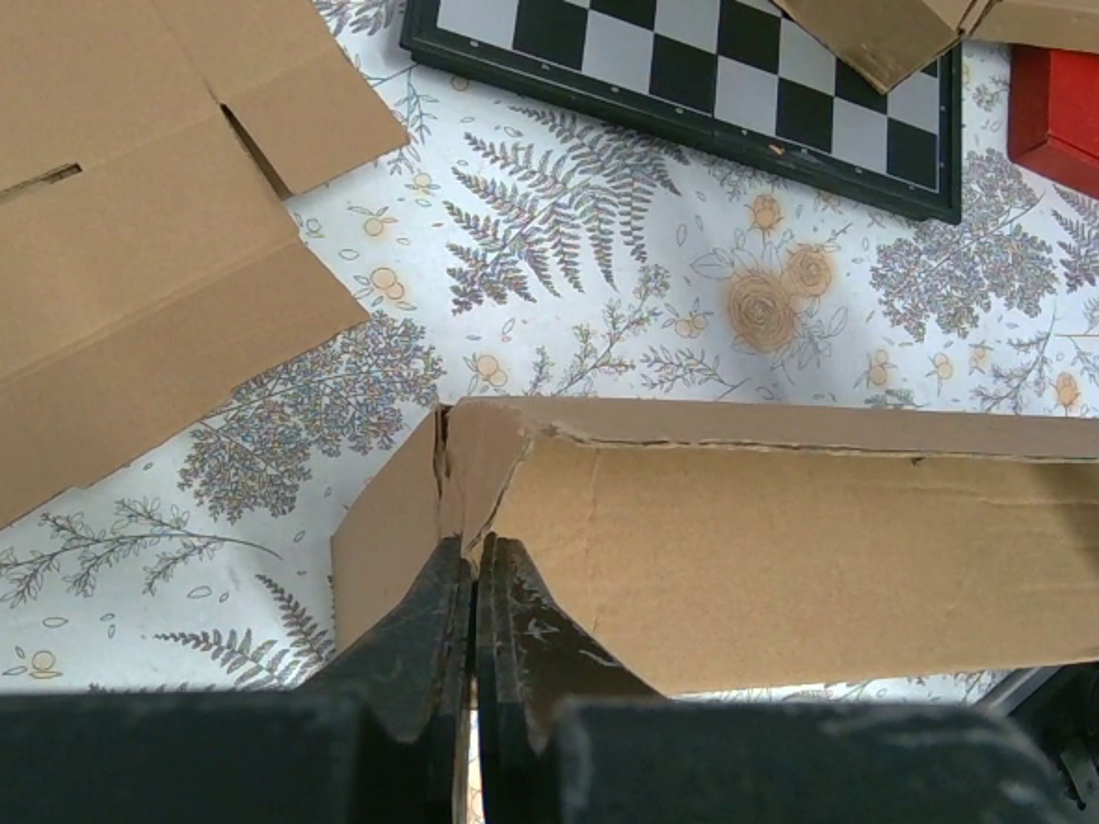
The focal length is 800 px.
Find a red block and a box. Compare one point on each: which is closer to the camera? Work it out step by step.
Red block: at (1077, 92), depth ≈ 47.8 cm
Box: at (10, 261), depth ≈ 29.6 cm
Compare the depths: 29.6 < 47.8
Closer to the camera: box
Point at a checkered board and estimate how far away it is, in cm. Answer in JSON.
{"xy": [705, 73], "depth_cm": 40.0}
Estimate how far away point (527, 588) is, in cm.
11.1
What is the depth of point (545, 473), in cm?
17.5
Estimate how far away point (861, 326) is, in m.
0.431
